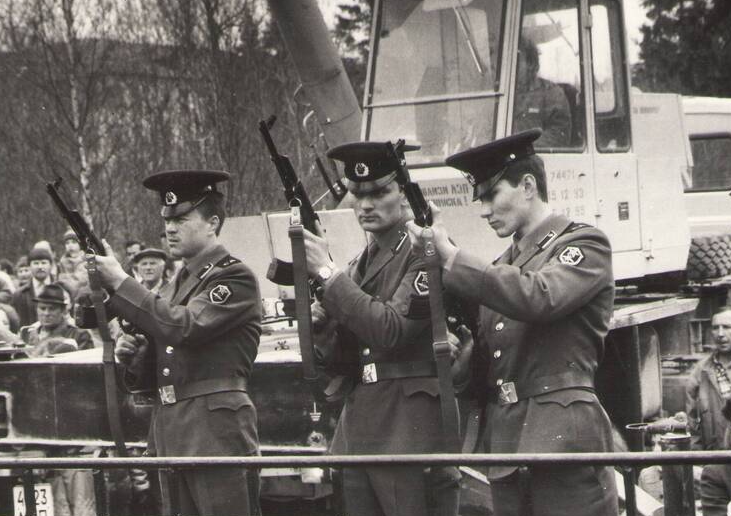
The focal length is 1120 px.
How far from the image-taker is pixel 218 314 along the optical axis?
3830 millimetres

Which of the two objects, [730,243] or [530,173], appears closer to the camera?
[530,173]

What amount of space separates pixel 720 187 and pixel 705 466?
24.4 ft

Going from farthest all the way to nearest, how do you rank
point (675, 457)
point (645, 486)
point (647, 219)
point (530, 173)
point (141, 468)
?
point (647, 219)
point (645, 486)
point (530, 173)
point (141, 468)
point (675, 457)

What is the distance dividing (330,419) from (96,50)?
4150 mm

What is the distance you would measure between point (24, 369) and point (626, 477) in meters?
3.86

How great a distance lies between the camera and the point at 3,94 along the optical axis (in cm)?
795

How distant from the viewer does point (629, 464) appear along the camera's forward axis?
246 centimetres

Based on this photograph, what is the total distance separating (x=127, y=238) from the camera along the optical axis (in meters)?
9.34

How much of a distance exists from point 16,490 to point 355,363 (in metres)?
2.20

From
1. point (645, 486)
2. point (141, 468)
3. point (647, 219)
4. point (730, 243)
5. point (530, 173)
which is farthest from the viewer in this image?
point (730, 243)

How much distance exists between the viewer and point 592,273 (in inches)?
129

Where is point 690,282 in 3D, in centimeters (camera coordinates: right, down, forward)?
(225, 17, 769)

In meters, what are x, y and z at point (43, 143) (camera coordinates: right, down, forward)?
(-2.28, -0.81, 8.05)

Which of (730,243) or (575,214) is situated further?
(730,243)

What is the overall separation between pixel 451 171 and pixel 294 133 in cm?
404

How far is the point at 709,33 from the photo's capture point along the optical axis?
25.1 ft

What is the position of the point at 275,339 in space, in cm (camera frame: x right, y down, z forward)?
(-45, 41, 569)

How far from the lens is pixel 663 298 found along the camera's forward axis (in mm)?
6702

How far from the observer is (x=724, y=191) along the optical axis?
951 cm

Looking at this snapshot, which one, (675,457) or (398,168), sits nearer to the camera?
(675,457)

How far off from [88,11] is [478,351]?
5223mm

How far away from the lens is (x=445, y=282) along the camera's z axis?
10.5 feet
